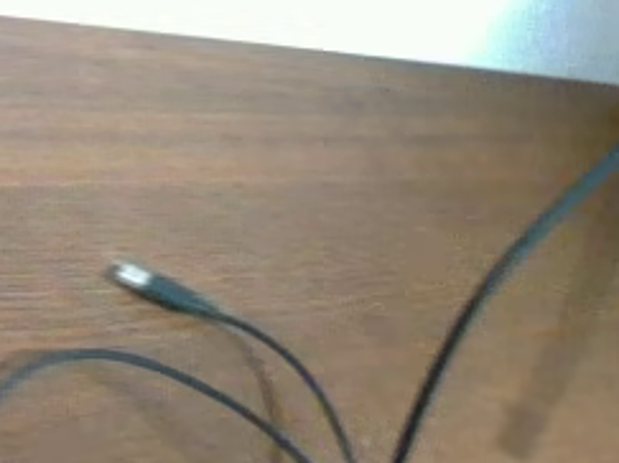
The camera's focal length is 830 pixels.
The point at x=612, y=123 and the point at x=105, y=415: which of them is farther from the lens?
the point at x=612, y=123
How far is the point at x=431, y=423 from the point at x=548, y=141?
39.5 cm
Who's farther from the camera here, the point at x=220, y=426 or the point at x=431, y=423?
the point at x=431, y=423
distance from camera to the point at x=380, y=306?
47.9 cm
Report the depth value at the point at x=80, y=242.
41.2 cm
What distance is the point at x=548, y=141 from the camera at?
74.7 cm
